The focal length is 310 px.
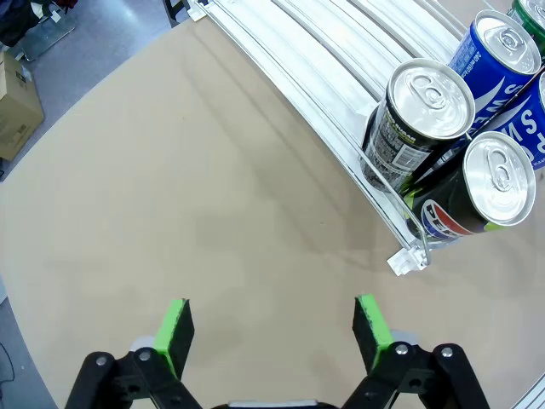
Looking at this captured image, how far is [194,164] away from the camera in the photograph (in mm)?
286

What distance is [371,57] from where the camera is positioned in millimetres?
279

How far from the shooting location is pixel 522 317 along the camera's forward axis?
22.1 cm

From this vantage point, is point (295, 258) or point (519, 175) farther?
point (295, 258)

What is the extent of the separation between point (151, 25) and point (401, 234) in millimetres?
1816

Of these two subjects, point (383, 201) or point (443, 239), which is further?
point (383, 201)

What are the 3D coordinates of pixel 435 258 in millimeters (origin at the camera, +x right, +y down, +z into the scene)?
(143, 46, 245)

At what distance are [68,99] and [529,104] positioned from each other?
195.4cm

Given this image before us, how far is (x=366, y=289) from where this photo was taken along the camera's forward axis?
0.813 ft

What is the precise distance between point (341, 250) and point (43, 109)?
6.560 feet

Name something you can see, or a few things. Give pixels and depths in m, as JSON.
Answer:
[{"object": "bare tabletop", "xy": [171, 196], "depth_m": 0.283}]

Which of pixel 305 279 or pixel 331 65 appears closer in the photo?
pixel 305 279

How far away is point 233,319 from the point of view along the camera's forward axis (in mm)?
256

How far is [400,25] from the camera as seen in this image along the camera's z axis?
283 millimetres

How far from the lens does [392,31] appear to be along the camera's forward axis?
0.938 feet

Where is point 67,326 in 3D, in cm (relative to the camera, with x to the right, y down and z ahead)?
(-23.4, 13.6, 27.2)

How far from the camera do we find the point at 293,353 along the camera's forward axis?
24.5cm

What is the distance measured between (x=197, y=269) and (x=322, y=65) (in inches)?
9.12
